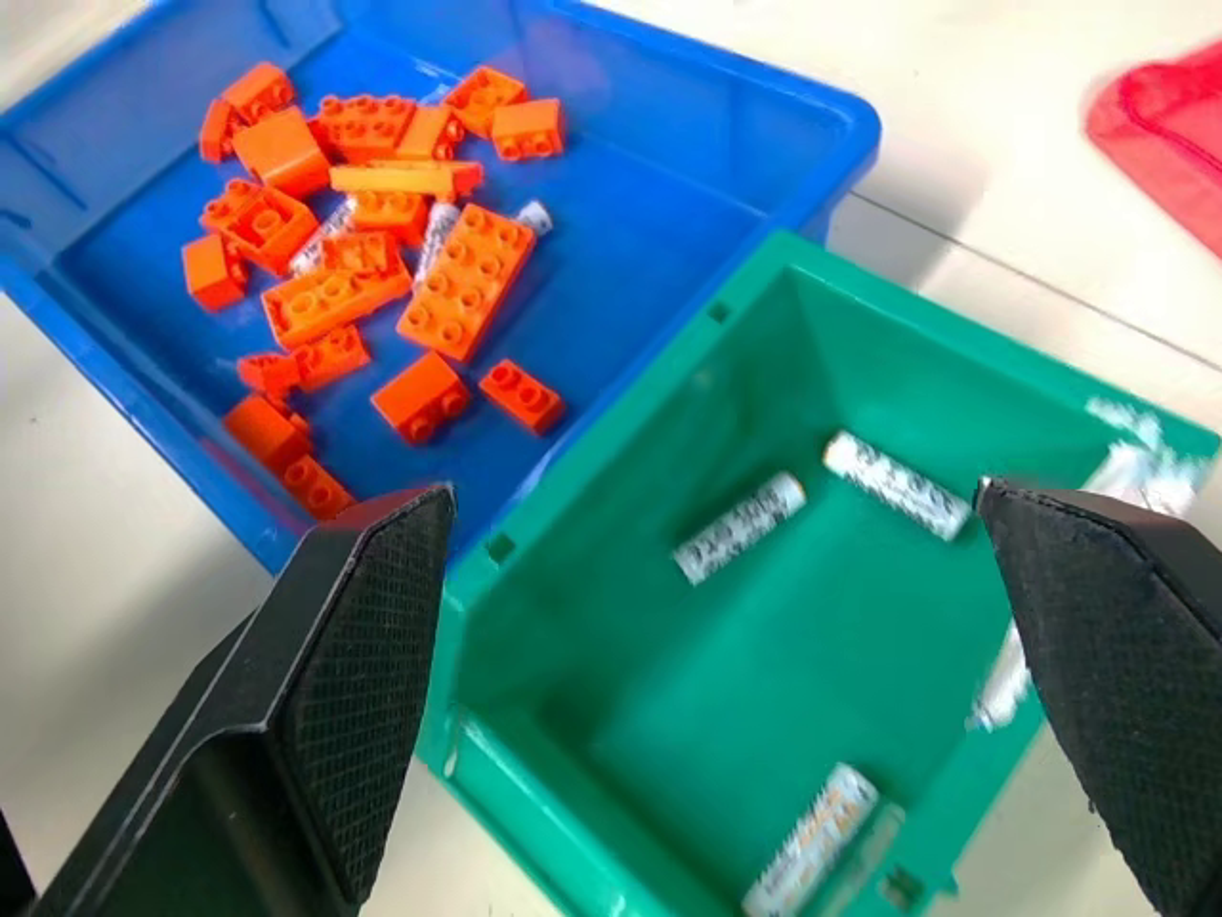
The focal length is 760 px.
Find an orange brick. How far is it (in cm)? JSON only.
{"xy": [426, 396], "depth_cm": 27.1}
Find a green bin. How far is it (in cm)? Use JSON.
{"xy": [638, 725], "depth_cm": 22.1}
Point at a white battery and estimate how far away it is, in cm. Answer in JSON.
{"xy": [732, 533], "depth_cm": 23.6}
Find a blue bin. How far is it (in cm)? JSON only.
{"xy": [701, 151], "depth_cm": 29.8}
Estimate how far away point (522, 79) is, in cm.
34.0
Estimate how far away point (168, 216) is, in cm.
36.1
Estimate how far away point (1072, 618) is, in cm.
8.2
